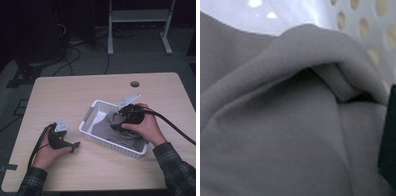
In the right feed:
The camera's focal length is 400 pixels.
depth from camera for point (338, 99)
Options: 677 mm | 256 mm | 416 mm | 157 mm
Answer:
157 mm
Tell me: point (213, 64) or point (319, 2), which is nearer the camera?
Options: point (319, 2) | point (213, 64)
Answer:
point (213, 64)
whats closer to the camera point (355, 111) or point (346, 19)
Options: point (355, 111) | point (346, 19)
Answer:
point (355, 111)
distance from camera to point (373, 84)?
Options: 723 mm | 245 mm | 421 mm | 143 mm
Answer:
143 mm
How far do you reckon point (346, 19) is from point (373, 84)?
Options: 57 mm | 84 mm
Answer:
57 mm
How far away from the viewer does point (391, 35) sit?
Options: 101 mm | 210 mm | 146 mm
Answer:
146 mm
From point (338, 99), how far is point (391, 35)?
Options: 29 mm | 14 mm | 7 mm
Answer:
29 mm
